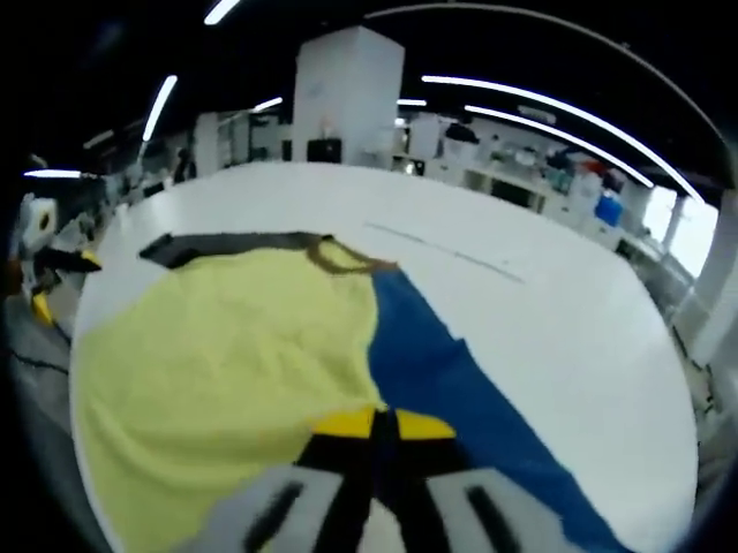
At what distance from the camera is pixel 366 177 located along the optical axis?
2.549 feet

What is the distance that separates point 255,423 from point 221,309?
0.134 m

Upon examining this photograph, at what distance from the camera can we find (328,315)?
0.217m

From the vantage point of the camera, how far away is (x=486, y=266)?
34.4 cm

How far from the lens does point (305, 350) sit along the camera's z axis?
0.181 metres

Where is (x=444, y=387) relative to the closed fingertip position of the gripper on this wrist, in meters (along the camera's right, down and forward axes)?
(0.039, 0.015, 0.046)

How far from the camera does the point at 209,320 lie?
7.81 inches

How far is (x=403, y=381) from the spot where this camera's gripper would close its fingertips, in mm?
50

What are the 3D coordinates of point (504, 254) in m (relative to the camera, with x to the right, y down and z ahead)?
(0.222, -0.077, 0.383)

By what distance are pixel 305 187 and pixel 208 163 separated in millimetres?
5443

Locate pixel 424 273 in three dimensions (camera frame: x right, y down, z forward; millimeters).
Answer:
(60, -31, 310)

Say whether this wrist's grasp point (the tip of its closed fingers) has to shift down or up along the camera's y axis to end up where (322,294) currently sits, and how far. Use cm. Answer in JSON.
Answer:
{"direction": "up", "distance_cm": 5.8}

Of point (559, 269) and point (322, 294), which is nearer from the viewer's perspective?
point (322, 294)

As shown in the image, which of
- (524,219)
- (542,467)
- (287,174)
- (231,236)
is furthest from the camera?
(287,174)

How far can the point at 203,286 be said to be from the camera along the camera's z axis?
0.240 metres

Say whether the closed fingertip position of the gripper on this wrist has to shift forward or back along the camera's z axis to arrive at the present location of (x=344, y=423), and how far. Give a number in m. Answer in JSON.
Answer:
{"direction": "back", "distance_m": 0.037}

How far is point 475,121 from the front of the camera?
4.041m

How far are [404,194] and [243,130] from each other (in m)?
5.750

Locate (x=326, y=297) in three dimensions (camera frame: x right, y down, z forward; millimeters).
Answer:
(-52, 1, 237)

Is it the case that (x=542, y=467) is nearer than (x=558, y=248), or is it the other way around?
(x=542, y=467)

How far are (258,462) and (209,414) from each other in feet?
0.175

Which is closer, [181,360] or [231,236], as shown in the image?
[181,360]

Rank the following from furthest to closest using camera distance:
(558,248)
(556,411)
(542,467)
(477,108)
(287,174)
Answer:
(477,108), (287,174), (558,248), (556,411), (542,467)

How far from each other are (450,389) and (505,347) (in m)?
0.084

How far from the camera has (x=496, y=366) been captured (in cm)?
19.3

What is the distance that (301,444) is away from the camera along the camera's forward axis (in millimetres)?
127

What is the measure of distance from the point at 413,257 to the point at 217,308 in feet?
0.861
